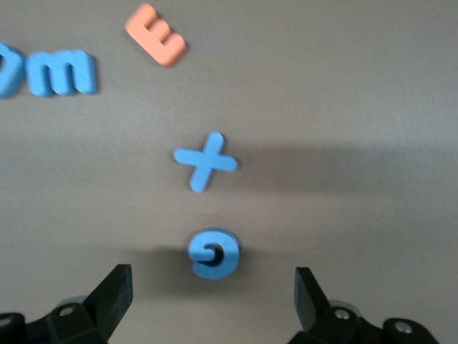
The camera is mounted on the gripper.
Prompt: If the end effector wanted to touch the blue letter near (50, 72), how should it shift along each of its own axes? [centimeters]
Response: 10 cm left / 12 cm up / 1 cm forward.

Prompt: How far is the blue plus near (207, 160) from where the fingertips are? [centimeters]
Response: 7 cm.

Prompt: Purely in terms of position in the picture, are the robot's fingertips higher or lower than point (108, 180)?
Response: Lower.

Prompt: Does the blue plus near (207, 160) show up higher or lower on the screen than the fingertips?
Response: Higher.

